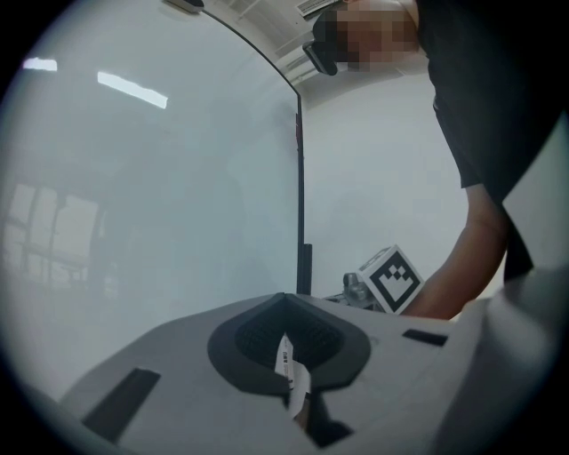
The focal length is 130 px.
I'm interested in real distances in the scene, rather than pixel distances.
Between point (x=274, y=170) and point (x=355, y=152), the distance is 90 cm.
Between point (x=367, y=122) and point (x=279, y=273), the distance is 127 cm.
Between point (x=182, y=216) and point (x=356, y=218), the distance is 84 cm.
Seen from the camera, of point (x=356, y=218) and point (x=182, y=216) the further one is point (x=356, y=218).
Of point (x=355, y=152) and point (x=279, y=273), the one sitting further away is point (x=355, y=152).
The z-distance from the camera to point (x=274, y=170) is 25 cm.
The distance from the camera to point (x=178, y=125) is 11 cm.
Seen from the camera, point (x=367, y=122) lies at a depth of 81 cm.
